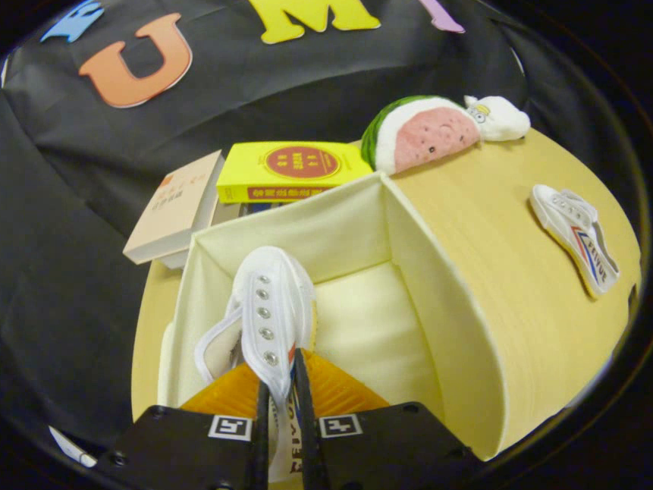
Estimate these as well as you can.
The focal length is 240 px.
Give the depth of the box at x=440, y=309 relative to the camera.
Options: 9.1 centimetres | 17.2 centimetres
17.2 centimetres
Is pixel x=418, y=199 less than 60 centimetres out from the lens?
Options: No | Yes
Yes
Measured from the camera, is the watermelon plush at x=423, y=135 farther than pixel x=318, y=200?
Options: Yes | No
Yes
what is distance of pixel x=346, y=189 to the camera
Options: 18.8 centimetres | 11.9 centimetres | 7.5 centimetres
18.8 centimetres
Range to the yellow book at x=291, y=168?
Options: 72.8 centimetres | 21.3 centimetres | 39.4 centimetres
39.4 centimetres
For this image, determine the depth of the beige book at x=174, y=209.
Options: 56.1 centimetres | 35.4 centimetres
35.4 centimetres
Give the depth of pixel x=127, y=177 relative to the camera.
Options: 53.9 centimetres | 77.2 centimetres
53.9 centimetres
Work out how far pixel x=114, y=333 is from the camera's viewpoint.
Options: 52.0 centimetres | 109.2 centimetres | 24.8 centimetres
52.0 centimetres
